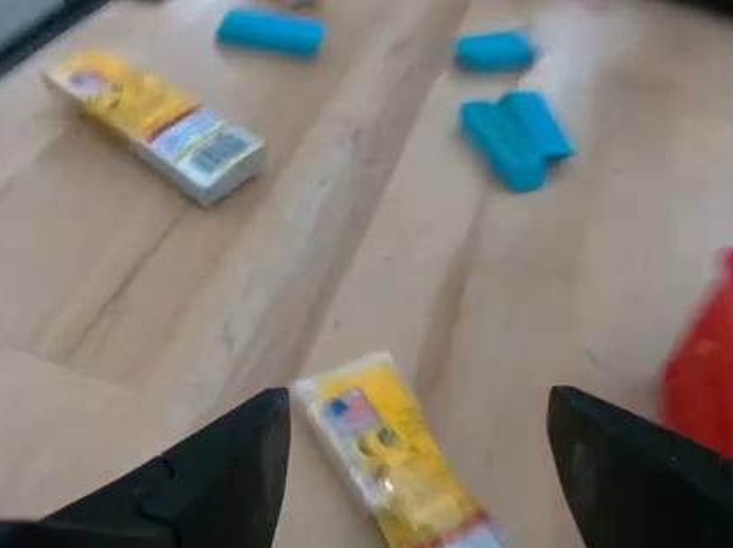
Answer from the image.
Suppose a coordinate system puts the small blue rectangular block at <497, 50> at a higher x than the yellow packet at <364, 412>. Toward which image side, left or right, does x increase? right
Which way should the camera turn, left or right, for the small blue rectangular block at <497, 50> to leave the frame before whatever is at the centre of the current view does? left
